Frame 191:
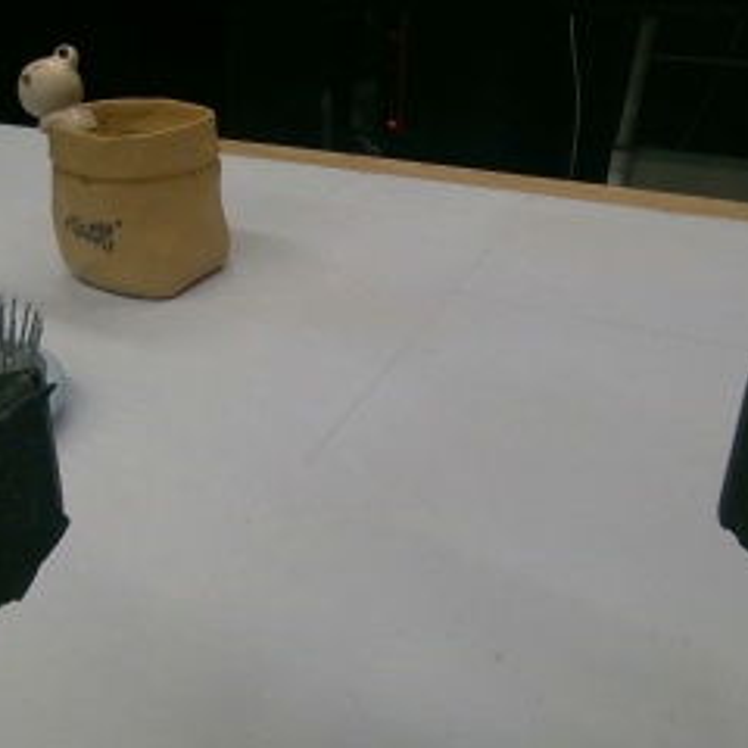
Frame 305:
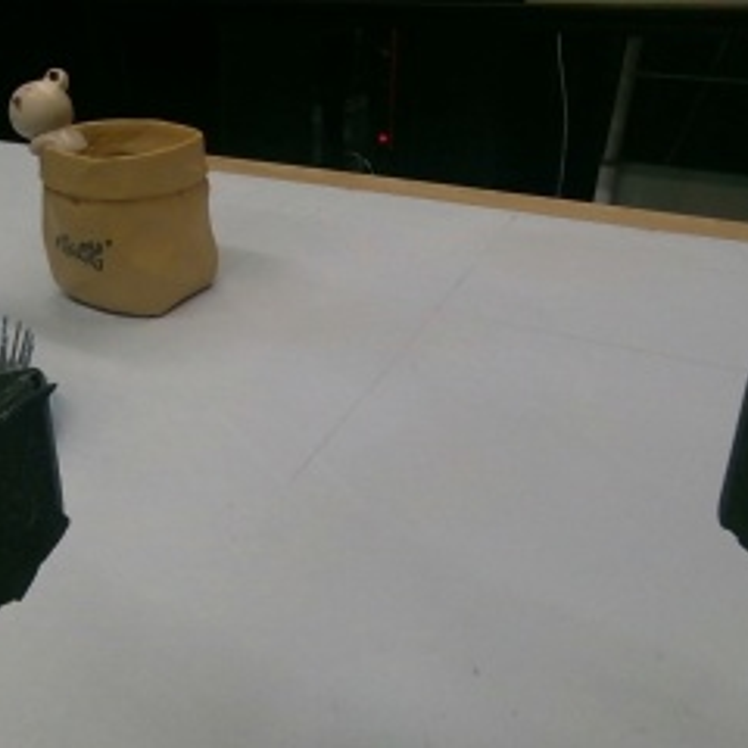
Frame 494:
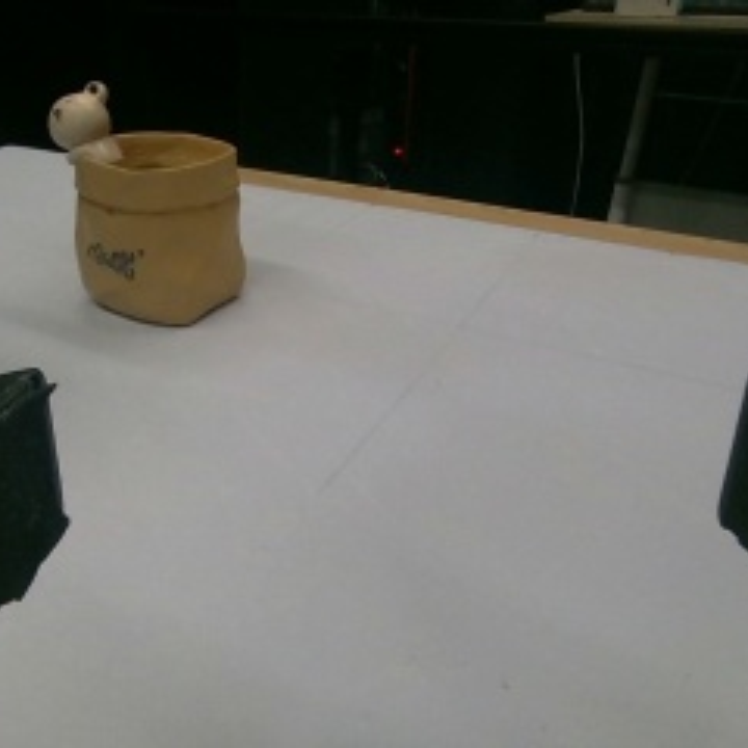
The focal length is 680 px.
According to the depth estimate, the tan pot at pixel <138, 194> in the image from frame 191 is 0.29 m from the camera.
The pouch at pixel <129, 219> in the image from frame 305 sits 0.30 m from the camera.
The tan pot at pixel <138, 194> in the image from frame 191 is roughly 0.08 m across.
